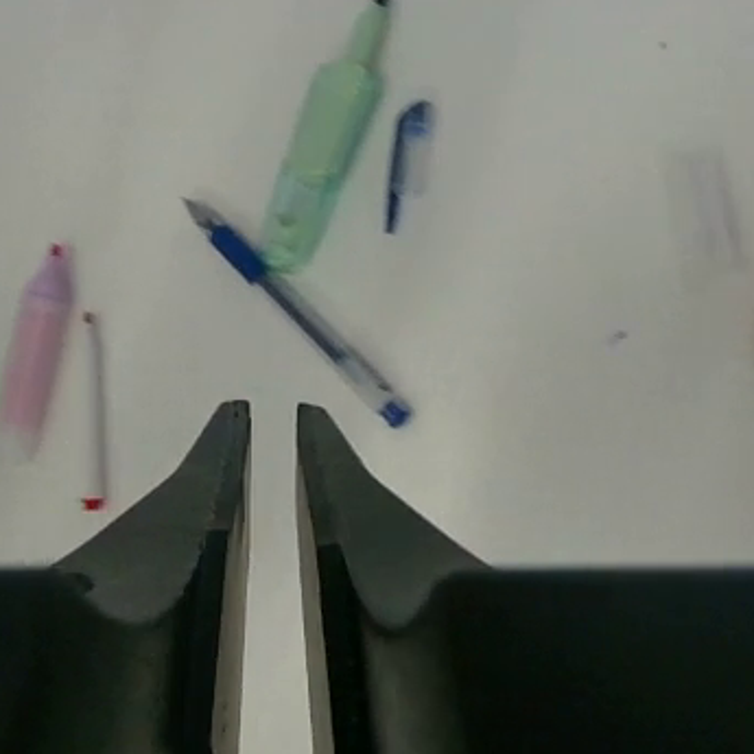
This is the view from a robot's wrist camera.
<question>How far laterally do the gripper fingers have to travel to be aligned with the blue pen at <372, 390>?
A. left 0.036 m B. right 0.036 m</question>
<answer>B</answer>
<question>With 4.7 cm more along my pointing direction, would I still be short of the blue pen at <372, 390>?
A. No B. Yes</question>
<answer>B</answer>
